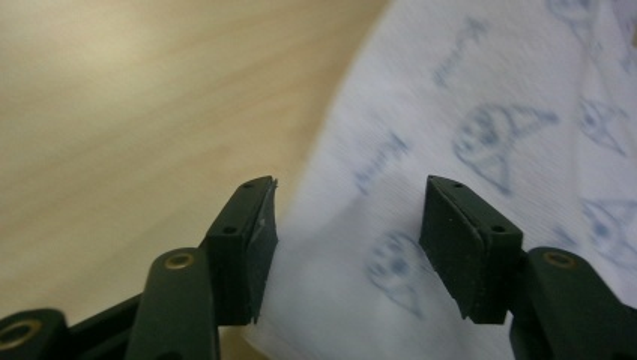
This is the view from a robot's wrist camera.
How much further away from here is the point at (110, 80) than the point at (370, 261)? 3.4 cm
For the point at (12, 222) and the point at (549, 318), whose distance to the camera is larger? The point at (12, 222)
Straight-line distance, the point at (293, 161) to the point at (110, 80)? 9.0 cm
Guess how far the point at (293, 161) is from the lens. 14.7 cm
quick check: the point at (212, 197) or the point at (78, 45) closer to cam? The point at (212, 197)
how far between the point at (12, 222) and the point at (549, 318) 15.1 cm
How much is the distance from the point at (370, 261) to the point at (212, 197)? 6.6 cm
